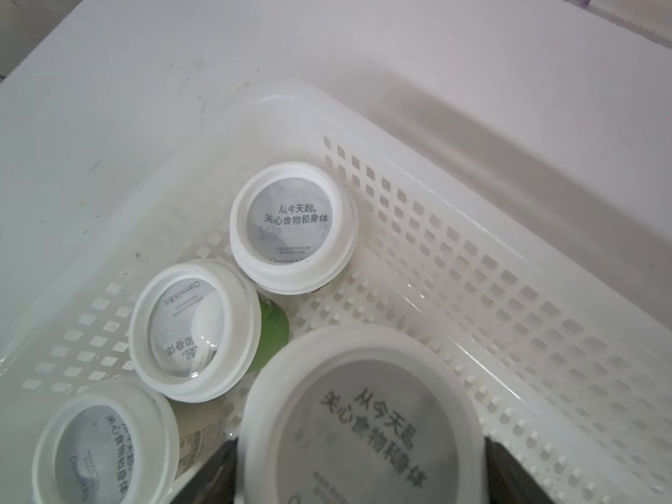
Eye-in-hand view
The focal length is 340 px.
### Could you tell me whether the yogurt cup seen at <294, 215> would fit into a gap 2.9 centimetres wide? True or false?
False

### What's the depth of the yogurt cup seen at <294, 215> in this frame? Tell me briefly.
Depth: 18.6 centimetres.

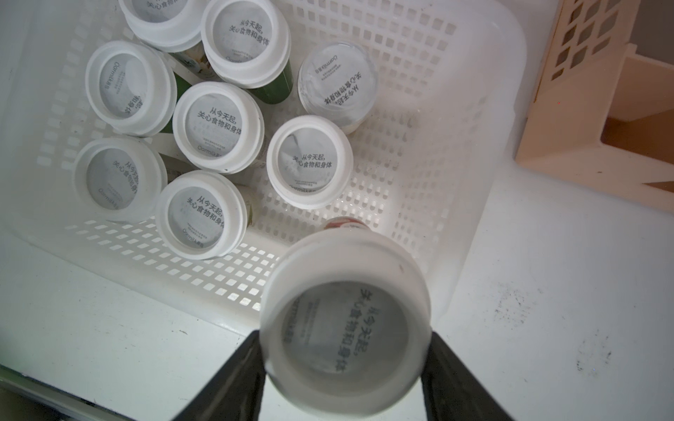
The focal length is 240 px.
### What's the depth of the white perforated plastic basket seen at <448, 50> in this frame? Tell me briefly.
Depth: 19.7 centimetres.

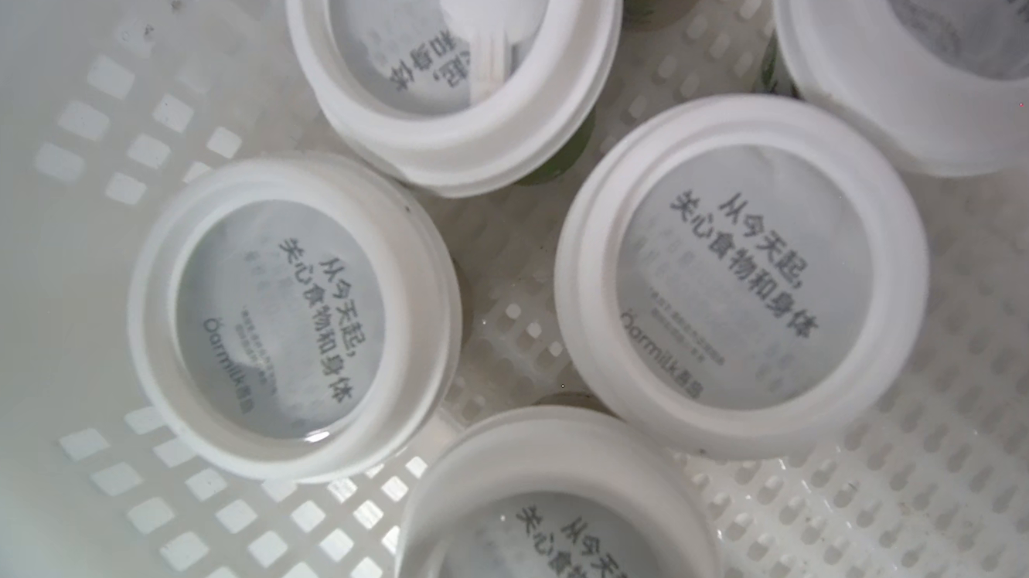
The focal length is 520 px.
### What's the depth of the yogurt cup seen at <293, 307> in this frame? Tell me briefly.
Depth: 11.9 centimetres.

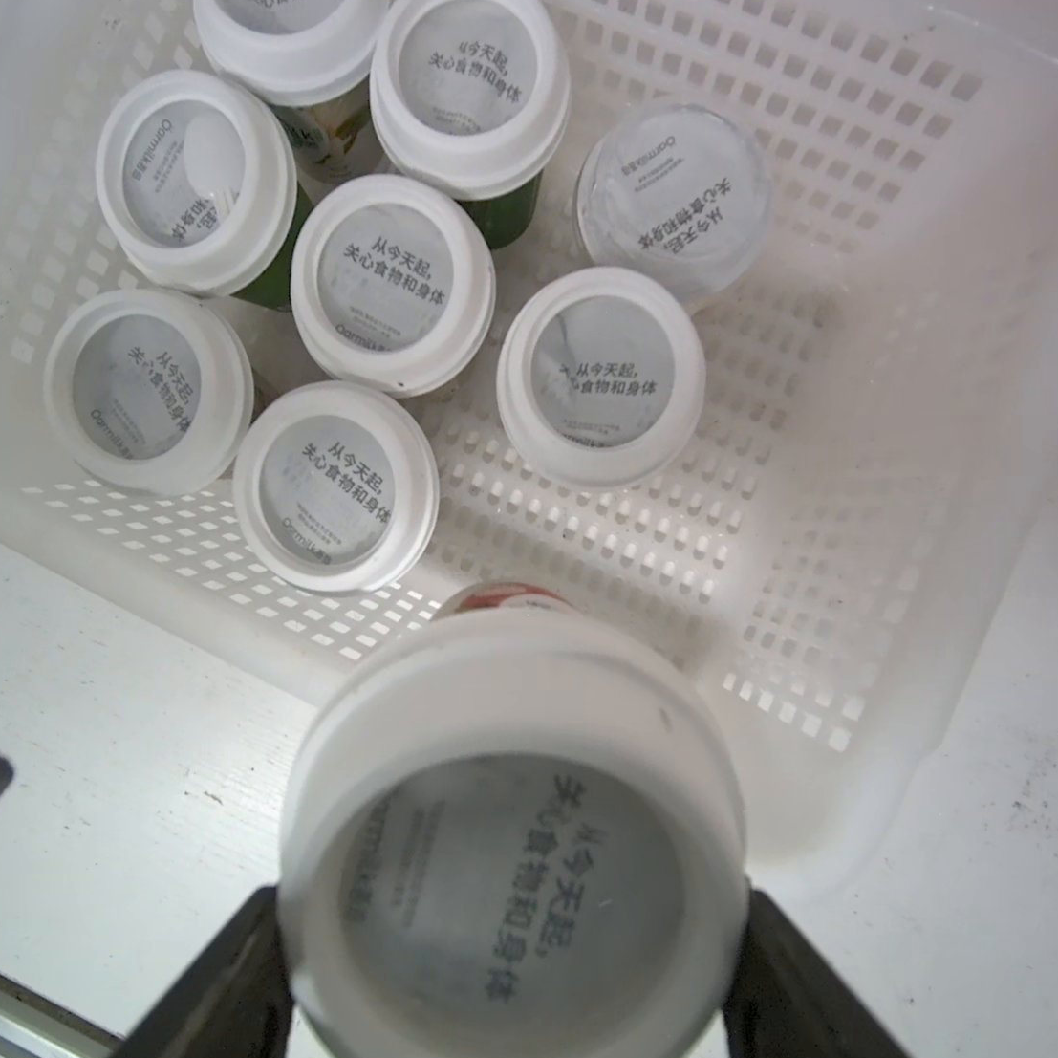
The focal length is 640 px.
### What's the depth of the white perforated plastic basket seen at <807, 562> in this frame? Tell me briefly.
Depth: 25.6 centimetres.

